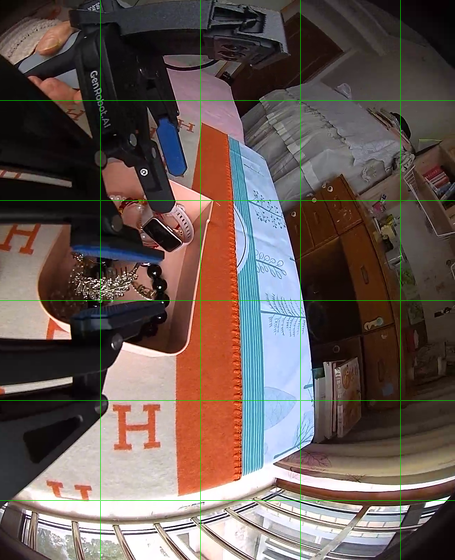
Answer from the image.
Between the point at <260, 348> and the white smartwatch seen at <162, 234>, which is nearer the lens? The white smartwatch seen at <162, 234>
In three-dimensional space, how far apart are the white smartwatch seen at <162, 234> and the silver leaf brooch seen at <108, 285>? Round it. Roughly 0.08m
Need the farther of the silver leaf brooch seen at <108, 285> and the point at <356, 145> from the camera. The point at <356, 145>
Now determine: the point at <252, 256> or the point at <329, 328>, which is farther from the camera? The point at <329, 328>
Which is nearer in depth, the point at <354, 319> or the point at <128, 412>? The point at <128, 412>
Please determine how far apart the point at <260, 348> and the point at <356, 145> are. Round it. Roughly 1.33m
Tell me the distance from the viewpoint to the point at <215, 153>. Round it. Roughly 0.38m
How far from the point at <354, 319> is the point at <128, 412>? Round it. Roughly 1.04m
